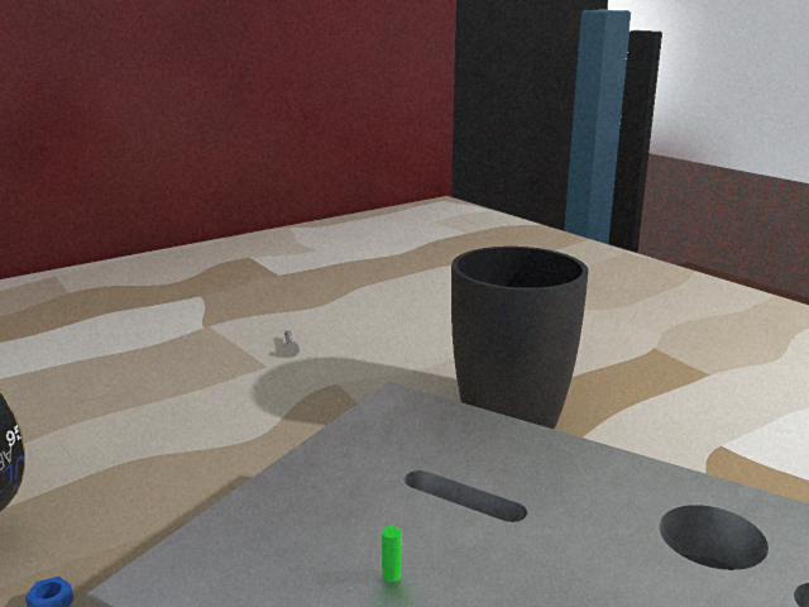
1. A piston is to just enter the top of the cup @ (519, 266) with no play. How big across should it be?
5.8 centimetres
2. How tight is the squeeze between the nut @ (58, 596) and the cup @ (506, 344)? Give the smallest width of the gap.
18.7 centimetres
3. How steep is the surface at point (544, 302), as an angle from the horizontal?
90°
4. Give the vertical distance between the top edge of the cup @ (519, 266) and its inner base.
7.7 centimetres
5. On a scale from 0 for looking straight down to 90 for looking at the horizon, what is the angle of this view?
69°
